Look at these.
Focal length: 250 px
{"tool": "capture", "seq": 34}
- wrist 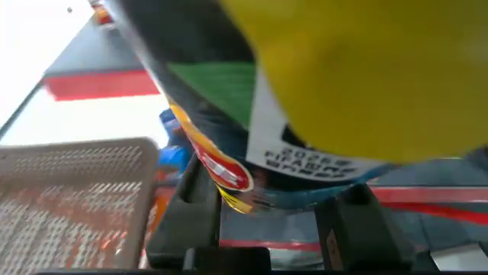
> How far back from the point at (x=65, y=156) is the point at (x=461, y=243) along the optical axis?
~49.5 cm
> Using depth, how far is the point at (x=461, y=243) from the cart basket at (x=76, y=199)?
~117.6 cm
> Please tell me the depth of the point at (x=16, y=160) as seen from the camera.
~41.0 cm
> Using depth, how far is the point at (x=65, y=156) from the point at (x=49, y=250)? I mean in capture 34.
~13.7 cm
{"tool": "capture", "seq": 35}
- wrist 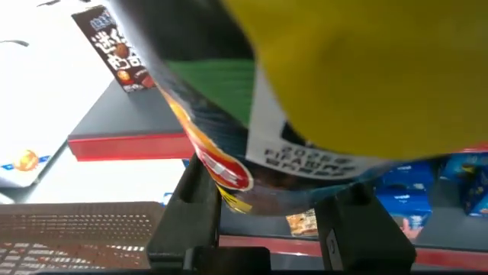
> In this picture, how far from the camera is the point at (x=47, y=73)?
~150.6 cm
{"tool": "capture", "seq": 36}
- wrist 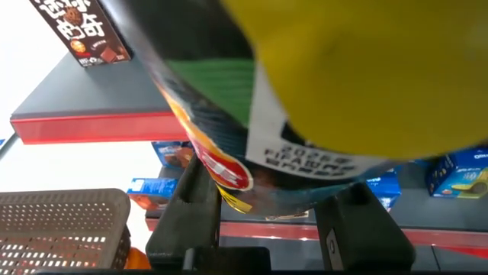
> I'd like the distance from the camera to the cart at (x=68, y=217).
~34.3 cm
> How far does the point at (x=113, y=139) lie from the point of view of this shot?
~34.6 cm
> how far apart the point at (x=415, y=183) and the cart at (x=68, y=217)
~70.5 cm
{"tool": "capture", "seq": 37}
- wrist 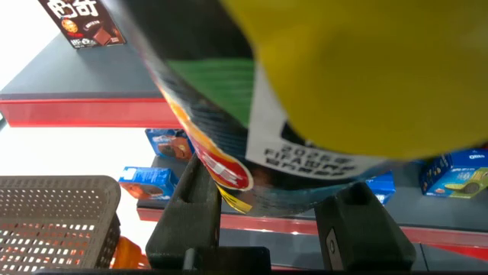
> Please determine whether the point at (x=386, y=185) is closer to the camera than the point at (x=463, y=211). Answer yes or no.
yes
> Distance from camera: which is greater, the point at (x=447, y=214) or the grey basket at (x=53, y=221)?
the point at (x=447, y=214)
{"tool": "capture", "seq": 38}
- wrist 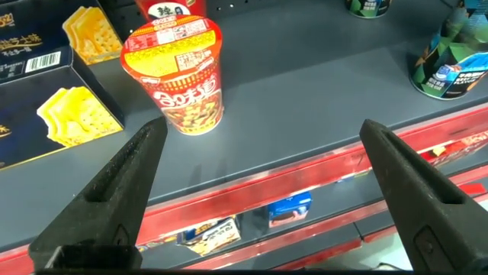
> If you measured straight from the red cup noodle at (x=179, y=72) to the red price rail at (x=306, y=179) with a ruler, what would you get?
~17.9 cm
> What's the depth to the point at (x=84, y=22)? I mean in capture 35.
~36.7 cm
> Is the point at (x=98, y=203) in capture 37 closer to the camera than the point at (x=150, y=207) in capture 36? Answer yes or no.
yes
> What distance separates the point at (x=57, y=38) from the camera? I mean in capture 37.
~41.0 cm
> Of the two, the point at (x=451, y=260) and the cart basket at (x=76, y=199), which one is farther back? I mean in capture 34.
the point at (x=451, y=260)
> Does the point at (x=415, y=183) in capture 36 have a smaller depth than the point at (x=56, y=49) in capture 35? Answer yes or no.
yes
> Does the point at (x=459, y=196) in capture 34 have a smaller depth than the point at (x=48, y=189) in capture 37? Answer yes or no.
no
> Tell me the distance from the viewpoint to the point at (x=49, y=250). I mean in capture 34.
~36.3 cm
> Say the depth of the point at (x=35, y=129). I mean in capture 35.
~142.6 cm
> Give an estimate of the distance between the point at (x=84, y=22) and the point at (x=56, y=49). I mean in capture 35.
~156.5 cm
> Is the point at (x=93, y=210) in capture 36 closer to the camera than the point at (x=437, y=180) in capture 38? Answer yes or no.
no
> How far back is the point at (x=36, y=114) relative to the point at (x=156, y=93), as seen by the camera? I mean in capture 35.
~100.3 cm
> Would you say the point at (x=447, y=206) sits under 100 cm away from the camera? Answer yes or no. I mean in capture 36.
yes
